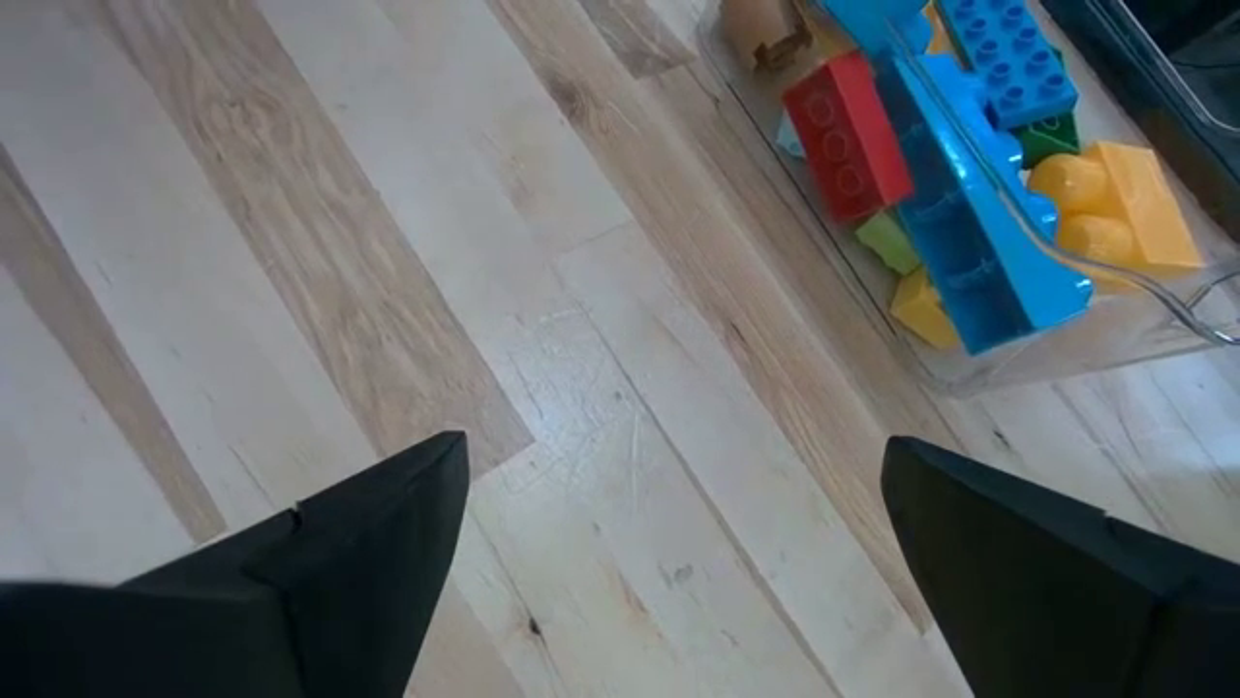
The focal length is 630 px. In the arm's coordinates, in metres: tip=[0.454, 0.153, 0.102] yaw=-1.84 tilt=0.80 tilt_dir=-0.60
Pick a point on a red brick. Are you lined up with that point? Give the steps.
Red brick: at (847, 128)
Where the gripper would land, going straight down: (542, 528)
Gap right in the image ≈ 0.112 m
Gap up in the image ≈ 0.159 m
Image right, in the arm's axes = (cos(yaw), sin(yaw)) = (cos(-1.84), sin(-1.84)) = (-0.266, -0.964)
Image up, in the arm's axes = (-sin(yaw), cos(yaw)) = (0.964, -0.266)
Move = gap right · image right + gap up · image up = 0.112 · (-0.266, -0.964) + 0.159 · (0.964, -0.266) = (0.123, -0.150) m
New position = tip + move = (0.454, 0.153) + (0.123, -0.150) = (0.577, 0.003) m
Length of the move = √(0.123² + (-0.150)²) = 0.194 m
Lined up (within 0.02 m)? 0.194 ≥ 0.02, so no
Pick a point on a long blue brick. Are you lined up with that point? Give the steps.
Long blue brick: at (969, 210)
Where the gripper would land, going straight down: (542, 528)
Gap right in the image ≈ 0.158 m
Gap up in the image ≈ 0.123 m
Image right, in the arm's axes = (cos(yaw), sin(yaw)) = (cos(-1.84), sin(-1.84)) = (-0.266, -0.964)
Image up, in the arm's axes = (-sin(yaw), cos(yaw)) = (0.964, -0.266)
Move = gap right · image right + gap up · image up = 0.158 · (-0.266, -0.964) + 0.123 · (0.964, -0.266) = (0.077, -0.185) m
New position = tip + move = (0.454, 0.153) + (0.077, -0.185) = (0.531, -0.032) m
Length of the move = √(0.077² + (-0.185)²) = 0.200 m
Lined up (within 0.02 m)? 0.200 ≥ 0.02, so no
